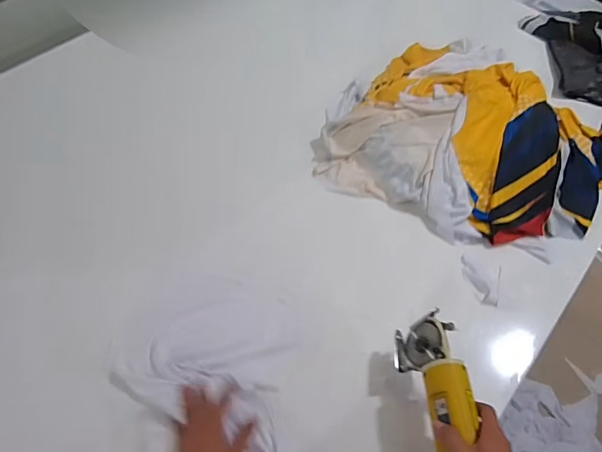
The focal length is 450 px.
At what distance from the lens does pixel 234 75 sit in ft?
5.754

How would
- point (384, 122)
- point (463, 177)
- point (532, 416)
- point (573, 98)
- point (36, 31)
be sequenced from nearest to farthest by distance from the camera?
1. point (463, 177)
2. point (384, 122)
3. point (573, 98)
4. point (532, 416)
5. point (36, 31)

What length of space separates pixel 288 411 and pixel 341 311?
0.183 m

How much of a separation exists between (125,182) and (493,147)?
0.994 meters

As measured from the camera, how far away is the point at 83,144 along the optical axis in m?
1.288

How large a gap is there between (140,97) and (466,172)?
1.039 meters

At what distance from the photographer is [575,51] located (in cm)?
111.5

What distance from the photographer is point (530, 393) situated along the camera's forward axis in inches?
58.65

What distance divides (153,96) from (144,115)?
0.275 ft

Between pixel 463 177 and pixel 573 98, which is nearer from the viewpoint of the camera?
pixel 463 177

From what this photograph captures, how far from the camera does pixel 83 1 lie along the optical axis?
1.702m

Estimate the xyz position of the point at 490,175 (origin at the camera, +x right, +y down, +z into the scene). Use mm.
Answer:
(362, -96, 835)

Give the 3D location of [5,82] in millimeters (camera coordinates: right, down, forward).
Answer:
(-691, -335, 1131)

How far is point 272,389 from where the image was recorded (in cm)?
67.4

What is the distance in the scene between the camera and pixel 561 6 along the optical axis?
54.57 inches

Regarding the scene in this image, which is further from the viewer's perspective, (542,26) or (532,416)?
(532,416)

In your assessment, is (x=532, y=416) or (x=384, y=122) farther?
(x=532, y=416)

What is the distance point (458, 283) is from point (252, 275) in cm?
36.4

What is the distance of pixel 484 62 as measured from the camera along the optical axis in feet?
3.345

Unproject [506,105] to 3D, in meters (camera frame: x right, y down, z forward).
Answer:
(0.415, -0.241, 0.884)

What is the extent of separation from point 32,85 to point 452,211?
41.30 inches

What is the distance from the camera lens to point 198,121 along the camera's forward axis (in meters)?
1.649

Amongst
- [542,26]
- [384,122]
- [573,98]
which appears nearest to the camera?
[384,122]
